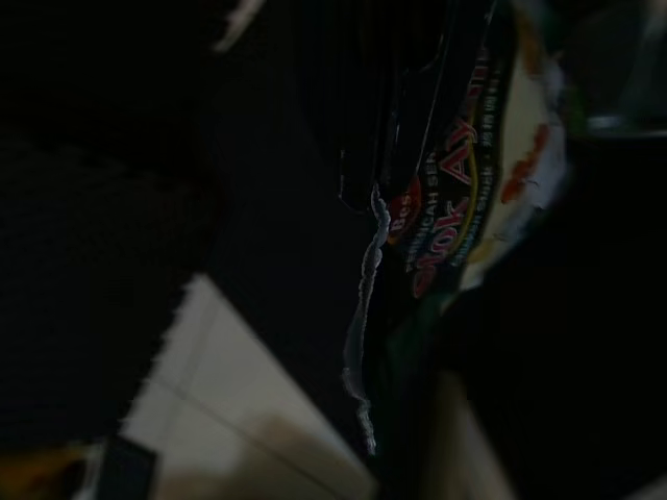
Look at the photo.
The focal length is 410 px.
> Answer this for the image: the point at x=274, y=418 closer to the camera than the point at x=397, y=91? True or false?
False.
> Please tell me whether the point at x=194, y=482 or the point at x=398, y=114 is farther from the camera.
point at x=194, y=482
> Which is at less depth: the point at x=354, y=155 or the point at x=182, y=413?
point at x=354, y=155
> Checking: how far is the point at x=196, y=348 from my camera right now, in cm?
81.4
